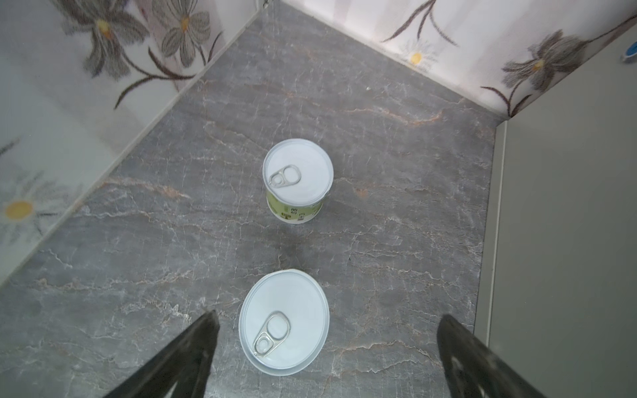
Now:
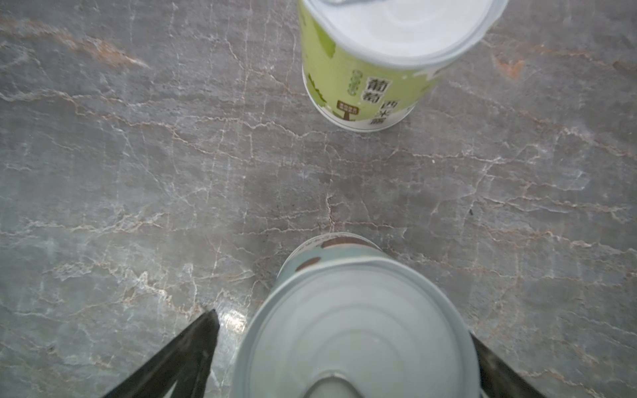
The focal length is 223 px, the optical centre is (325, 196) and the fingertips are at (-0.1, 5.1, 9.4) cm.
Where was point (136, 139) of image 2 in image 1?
[180, 232]
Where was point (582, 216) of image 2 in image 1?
[401, 257]
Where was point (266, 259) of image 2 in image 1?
[246, 291]
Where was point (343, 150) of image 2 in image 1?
[286, 232]
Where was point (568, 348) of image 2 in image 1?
[405, 327]
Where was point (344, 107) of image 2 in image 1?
[284, 215]
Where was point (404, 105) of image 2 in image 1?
[309, 213]
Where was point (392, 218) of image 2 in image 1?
[311, 264]
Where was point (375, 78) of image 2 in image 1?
[292, 208]
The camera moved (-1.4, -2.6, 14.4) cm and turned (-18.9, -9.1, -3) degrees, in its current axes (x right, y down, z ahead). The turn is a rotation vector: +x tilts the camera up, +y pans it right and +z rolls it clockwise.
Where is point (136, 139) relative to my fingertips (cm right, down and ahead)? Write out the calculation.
Same point in image 1: (180, 232)
Lens distortion: small
Corrected for the turn = (180, 232) rotated by (18.9, 9.1, 3) degrees = (226, 152)
Parallax in x = 226 - 136 = 90 px
Pixels from centre = 226 - 325 = -99 px
Depth = (focal length * move right - pixels from centre * move ahead) / parallax = (223 * (-1.4) - (-99) * 14.4) / 90 = (-312.2 - (-1425.6)) / 90 = 1113.4 / 90 = 12.4 cm
Right of the camera: about -10.6 cm
Down from the camera: about -3.0 cm
Offset = (right, down, depth) - fingertips = (-10.6, -3.0, 12.4) - (-0.1, 5.1, 9.4) = (-10.5, -8.1, 3.0) cm
Would closing now pinch that exact spot? no
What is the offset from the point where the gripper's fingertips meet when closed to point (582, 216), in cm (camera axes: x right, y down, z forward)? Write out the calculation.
Same point in image 1: (401, 257)
Lens distortion: small
Corrected for the turn = (401, 257) rotated by (18.9, 9.1, 3) degrees = (438, 188)
Parallax in x = 438 - 582 = -144 px
Pixels from centre = 438 - 325 = 113 px
Depth = (focal length * move right - pixels from centre * move ahead) / parallax = (223 * (-1.4) - 113 * 14.4) / (-144) = (-312.2 - 1627.2) / (-144) = -1939.4 / (-144) = 13.5 cm
Right of the camera = (x - centre x) * depth / focal length = (582 - 325) * 13.5 / 223 = 15.6 cm
Down from the camera = (y - centre y) * depth / focal length = (216 - 196) * 13.5 / 223 = 1.2 cm
Offset = (right, down, depth) - fingertips = (15.6, 1.2, 13.5) - (-0.1, 5.1, 9.4) = (15.7, -3.9, 4.1) cm
Would closing now pinch that exact spot? no
